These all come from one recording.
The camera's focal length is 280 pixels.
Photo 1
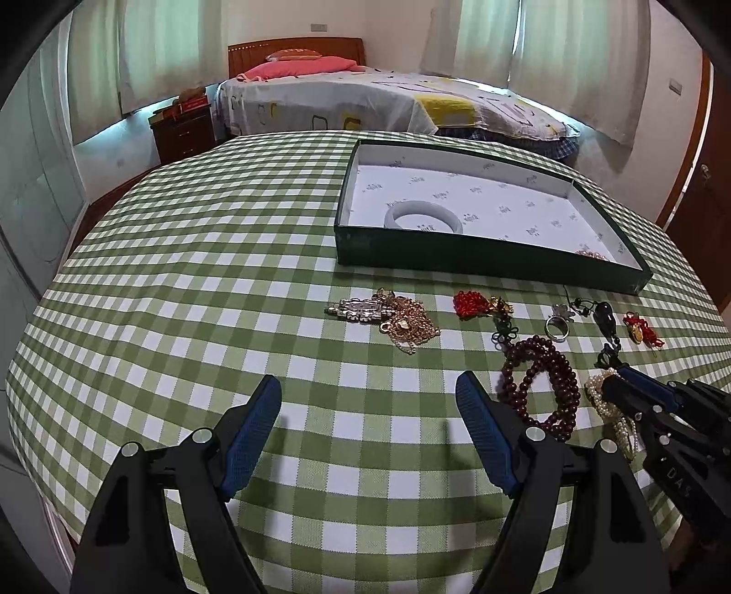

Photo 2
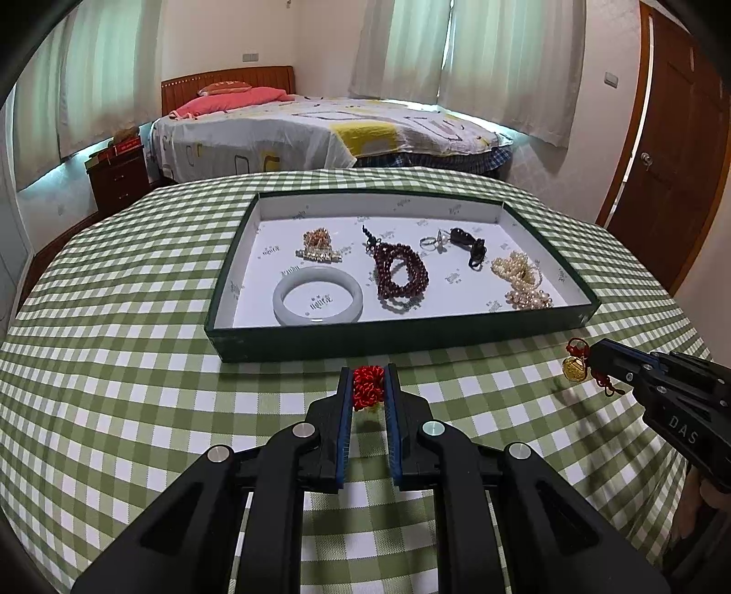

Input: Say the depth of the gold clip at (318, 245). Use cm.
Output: 26.7 cm
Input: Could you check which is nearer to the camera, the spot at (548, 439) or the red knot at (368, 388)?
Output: The red knot at (368, 388)
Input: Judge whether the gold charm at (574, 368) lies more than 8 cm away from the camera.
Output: Yes
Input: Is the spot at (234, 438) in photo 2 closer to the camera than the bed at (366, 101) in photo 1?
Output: Yes
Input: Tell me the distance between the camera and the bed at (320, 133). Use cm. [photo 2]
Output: 53.7 cm
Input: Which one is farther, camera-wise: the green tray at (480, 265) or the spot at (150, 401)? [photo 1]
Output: The green tray at (480, 265)
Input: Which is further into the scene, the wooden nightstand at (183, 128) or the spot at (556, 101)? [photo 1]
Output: The wooden nightstand at (183, 128)
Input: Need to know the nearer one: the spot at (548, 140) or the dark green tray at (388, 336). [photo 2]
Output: The dark green tray at (388, 336)
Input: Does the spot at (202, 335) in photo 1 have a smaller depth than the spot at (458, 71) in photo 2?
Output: Yes
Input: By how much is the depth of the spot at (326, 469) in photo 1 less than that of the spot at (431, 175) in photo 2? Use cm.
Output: 43.2 cm
